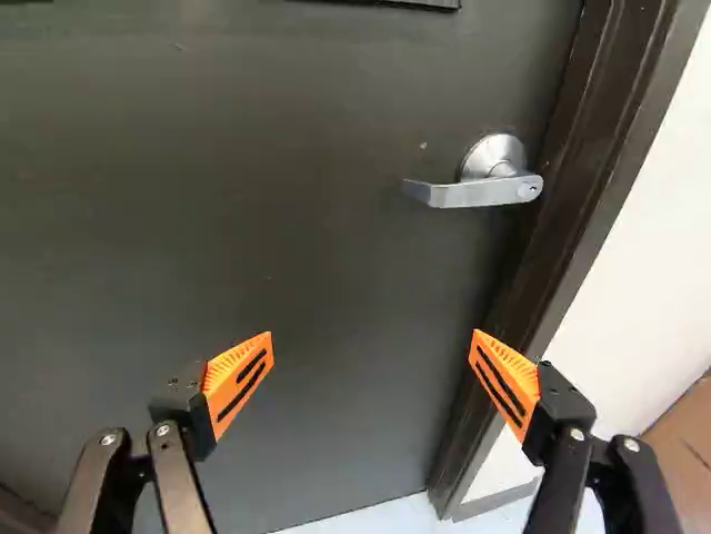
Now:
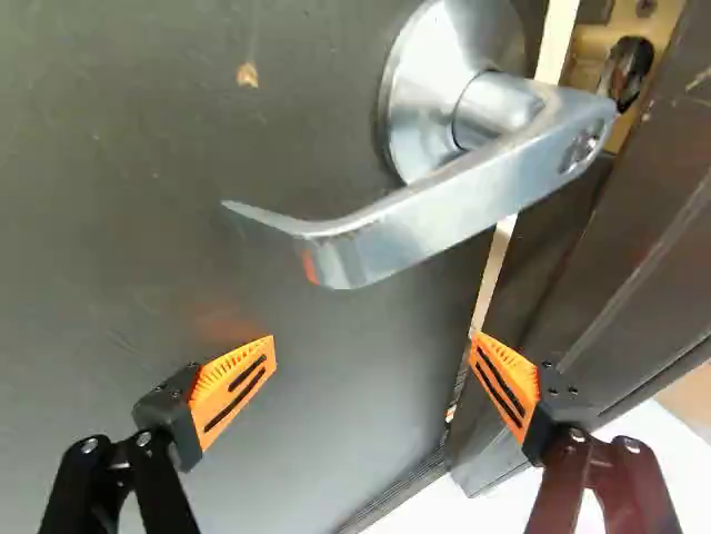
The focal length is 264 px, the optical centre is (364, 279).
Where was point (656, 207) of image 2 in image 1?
[539, 212]
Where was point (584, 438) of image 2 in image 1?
on the gripper
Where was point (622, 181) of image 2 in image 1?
[529, 202]
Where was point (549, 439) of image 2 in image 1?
on the gripper
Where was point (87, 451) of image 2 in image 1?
on the gripper
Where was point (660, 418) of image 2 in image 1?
hidden
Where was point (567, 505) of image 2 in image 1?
on the gripper
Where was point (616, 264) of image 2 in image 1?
[528, 240]
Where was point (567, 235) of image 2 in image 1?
[513, 229]
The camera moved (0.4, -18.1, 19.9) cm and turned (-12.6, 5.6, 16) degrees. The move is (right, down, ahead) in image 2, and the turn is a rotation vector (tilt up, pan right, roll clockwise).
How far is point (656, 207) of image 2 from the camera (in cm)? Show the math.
Same point in image 1: (539, 212)
Lens distortion: too large to triangulate
Depth by eye ≈ 13.0 cm
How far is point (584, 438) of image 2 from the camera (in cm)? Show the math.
Same point in image 1: it moves with the camera, so can't triangulate
Depth by eye ≈ 10.2 cm
